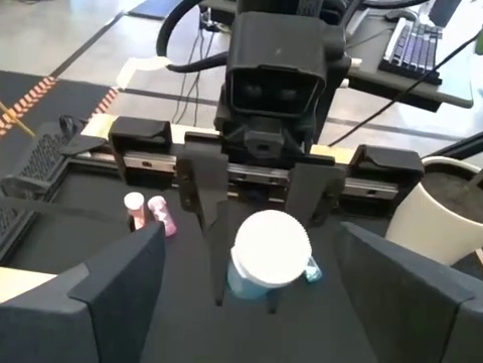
Q: From the camera's viewpoint, would 'go right of the white cap at pixel (x=272, y=248)' be a good hint for finding the pink bottle at pixel (x=158, y=207)?
1) yes 2) no
A: 2
Q: If the pink bottle at pixel (x=158, y=207) tows the white cap at pixel (x=272, y=248) behind it, which way is the pair heading in the image, right or left?
1) right 2) left
A: 2
